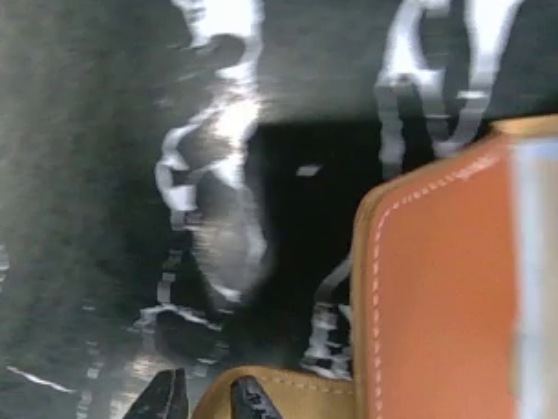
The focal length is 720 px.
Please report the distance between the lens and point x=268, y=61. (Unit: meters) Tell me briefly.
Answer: Depth: 0.156 m.
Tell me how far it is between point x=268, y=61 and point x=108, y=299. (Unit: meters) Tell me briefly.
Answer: 0.063 m or so.
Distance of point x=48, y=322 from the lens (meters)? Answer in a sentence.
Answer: It's roughly 0.157 m from the lens.
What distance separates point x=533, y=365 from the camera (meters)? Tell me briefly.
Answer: Somewhere near 0.173 m.
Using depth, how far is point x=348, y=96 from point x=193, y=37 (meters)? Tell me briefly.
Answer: approx 0.036 m
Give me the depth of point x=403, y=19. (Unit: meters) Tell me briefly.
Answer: About 0.161 m.
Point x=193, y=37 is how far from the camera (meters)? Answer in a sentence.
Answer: Its depth is about 0.151 m.
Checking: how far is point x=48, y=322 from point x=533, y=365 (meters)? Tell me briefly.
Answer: Approximately 0.115 m.
